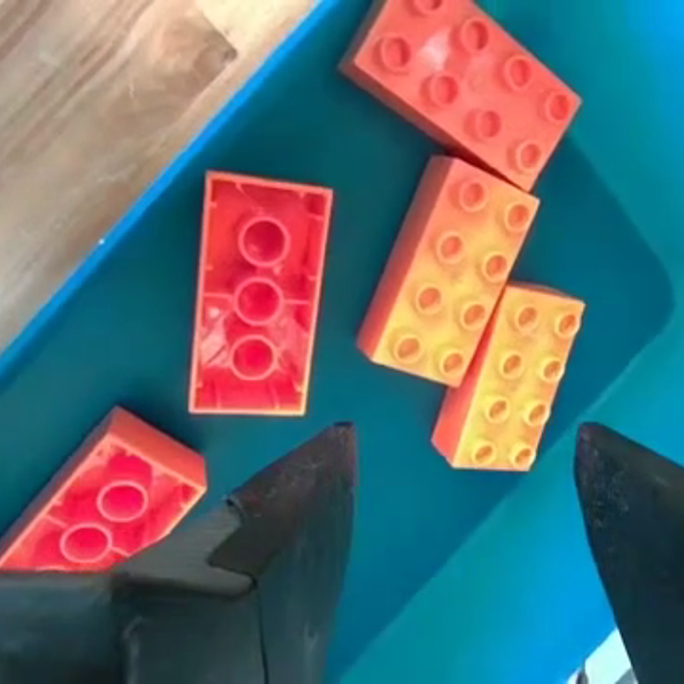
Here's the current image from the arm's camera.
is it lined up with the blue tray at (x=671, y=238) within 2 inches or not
No.

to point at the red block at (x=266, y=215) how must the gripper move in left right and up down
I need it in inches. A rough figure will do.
Left by 2 inches and up by 1 inch.

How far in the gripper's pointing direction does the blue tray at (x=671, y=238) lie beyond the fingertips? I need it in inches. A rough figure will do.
5 inches.

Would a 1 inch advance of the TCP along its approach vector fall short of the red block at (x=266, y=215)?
Yes.

